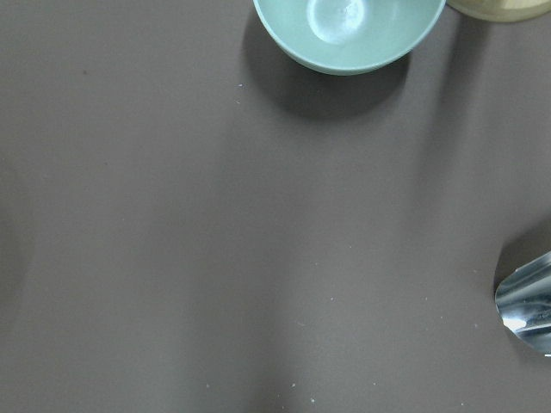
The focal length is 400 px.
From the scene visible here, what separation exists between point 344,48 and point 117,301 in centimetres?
27.6

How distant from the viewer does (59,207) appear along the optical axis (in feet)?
1.094

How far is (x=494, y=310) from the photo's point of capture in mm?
314

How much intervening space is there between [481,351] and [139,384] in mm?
276

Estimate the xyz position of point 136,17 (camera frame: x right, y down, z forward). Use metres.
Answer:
(-0.117, -0.157, 0.332)

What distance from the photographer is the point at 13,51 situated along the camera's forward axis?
338mm

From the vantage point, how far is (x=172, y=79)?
330mm

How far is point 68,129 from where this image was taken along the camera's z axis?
334 mm

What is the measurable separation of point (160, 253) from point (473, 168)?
26.1 centimetres

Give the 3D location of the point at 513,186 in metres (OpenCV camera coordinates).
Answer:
(0.187, -0.015, 0.314)

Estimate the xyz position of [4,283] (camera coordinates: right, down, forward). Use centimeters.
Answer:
(-22.9, 6.6, 33.5)

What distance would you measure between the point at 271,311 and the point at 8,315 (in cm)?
22.2

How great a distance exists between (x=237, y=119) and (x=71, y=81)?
145mm

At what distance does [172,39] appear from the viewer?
0.331 meters

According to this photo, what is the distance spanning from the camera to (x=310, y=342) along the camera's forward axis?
0.321m

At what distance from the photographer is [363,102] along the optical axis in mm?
321

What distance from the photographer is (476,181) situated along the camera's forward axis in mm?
316

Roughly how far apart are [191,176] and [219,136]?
41mm
